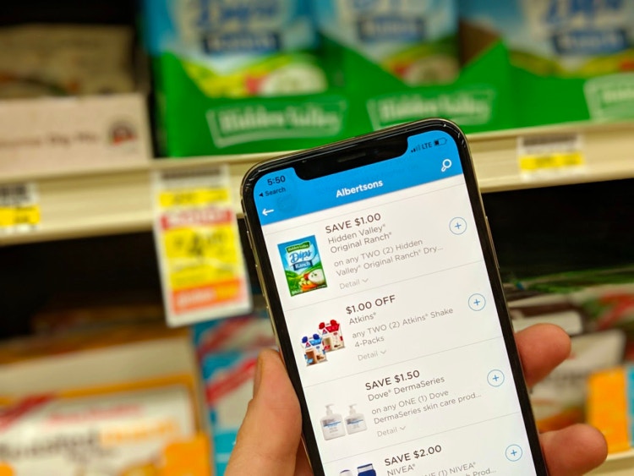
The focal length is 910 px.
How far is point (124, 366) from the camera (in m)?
0.93
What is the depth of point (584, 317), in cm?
90.2
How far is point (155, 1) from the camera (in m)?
0.88
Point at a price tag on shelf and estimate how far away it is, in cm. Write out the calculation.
Position in the image: (199, 245)
Opposite edges: (188, 171), (209, 318)
Span in pixels = sqrt((209 - 188)^2 + (318 - 171)^2) = 148 px
Real span ≈ 12.5 cm
Distance = focal length * real span / span in pixels = 910 * 12.5 / 148 = 76.9 cm
